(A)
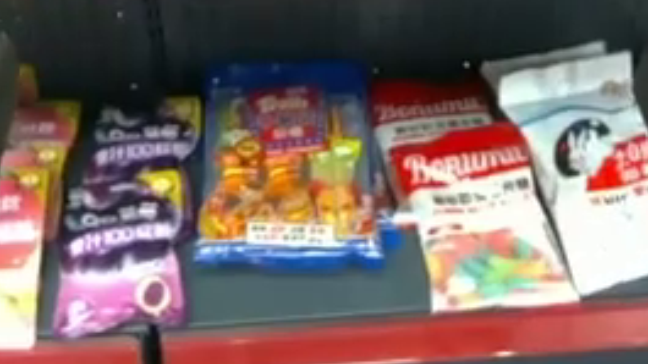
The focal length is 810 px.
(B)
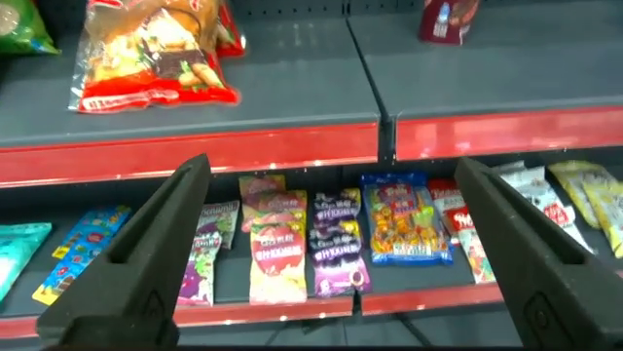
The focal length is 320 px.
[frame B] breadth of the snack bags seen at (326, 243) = 0.11 m.
